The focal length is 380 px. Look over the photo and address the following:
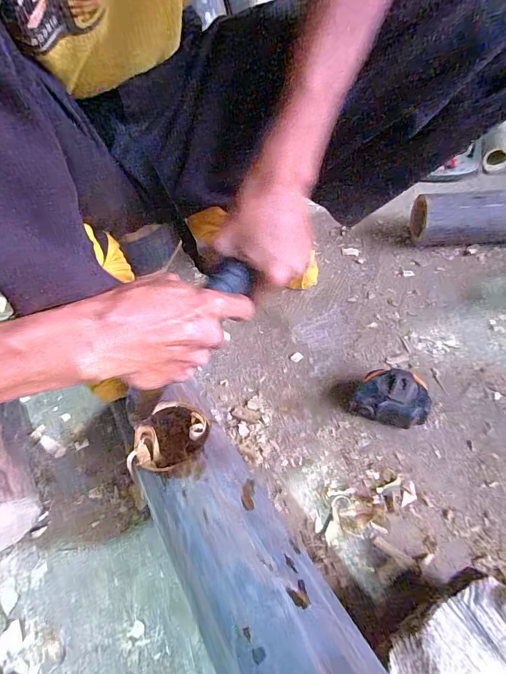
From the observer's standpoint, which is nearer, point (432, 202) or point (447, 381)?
point (447, 381)

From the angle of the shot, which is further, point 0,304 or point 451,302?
point 0,304

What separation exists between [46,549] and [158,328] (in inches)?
9.54

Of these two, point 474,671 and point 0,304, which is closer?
point 474,671

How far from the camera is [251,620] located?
0.633 feet

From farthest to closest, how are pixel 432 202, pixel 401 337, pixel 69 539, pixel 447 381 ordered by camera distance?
pixel 432 202 → pixel 401 337 → pixel 447 381 → pixel 69 539

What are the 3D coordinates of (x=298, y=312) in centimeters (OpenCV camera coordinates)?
(6.3, -3.4, 51.7)

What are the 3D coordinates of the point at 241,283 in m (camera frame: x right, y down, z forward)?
(-0.010, -0.044, 0.311)

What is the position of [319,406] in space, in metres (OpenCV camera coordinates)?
(0.072, 0.075, 0.411)

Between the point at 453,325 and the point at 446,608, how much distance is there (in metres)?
0.327

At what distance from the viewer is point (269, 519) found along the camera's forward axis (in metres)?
0.240

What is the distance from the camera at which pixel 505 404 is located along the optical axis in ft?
1.287

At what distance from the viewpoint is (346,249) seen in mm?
602

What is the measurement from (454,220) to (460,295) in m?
0.116

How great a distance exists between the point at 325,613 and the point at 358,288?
0.421 meters

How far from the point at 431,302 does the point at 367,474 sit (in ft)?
0.870

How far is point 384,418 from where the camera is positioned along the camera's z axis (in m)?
0.379

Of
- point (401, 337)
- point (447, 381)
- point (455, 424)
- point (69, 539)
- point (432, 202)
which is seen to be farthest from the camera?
point (432, 202)

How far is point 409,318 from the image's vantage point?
48.9cm

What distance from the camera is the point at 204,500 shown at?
24.4 centimetres

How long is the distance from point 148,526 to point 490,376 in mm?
385

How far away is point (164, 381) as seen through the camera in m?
0.275

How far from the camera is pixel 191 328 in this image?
262 millimetres
